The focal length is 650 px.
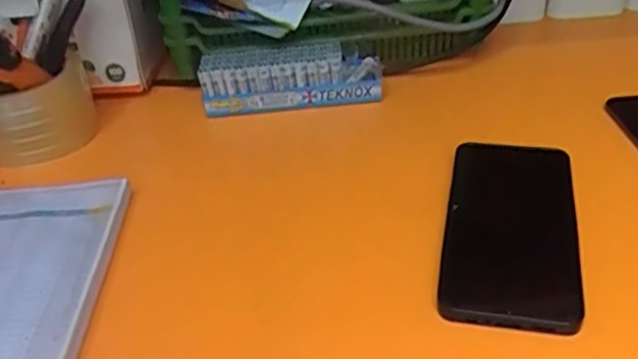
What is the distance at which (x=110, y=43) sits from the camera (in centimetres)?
56.3

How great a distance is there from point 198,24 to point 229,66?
0.150ft

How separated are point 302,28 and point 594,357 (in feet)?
1.125

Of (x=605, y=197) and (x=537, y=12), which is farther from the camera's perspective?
(x=537, y=12)

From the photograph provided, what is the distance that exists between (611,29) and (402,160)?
28.8 centimetres

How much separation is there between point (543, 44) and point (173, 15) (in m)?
0.341

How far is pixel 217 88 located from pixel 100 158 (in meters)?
0.113

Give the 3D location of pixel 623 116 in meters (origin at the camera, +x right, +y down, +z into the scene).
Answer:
(0.238, -0.050, 0.510)

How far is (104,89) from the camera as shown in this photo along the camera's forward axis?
0.584m

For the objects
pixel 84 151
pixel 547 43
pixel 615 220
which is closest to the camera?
pixel 615 220

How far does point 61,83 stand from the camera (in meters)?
0.515

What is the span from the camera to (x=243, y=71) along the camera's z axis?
0.536 m

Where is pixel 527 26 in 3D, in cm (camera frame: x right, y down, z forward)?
(19.7, -14.4, 61.6)

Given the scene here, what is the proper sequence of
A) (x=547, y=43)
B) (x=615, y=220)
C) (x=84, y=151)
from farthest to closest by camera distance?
(x=547, y=43) → (x=84, y=151) → (x=615, y=220)

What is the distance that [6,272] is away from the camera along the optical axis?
0.398 meters

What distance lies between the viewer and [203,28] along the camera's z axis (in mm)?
550

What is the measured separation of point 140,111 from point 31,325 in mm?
251

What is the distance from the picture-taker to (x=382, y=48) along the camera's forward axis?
0.585m

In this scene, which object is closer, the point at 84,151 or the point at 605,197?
the point at 605,197

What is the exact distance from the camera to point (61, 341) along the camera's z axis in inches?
13.68

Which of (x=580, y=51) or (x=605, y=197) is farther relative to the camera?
(x=580, y=51)

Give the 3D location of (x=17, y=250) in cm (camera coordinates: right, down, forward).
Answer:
(-19.2, 4.5, 41.6)

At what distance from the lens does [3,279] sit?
1.293ft
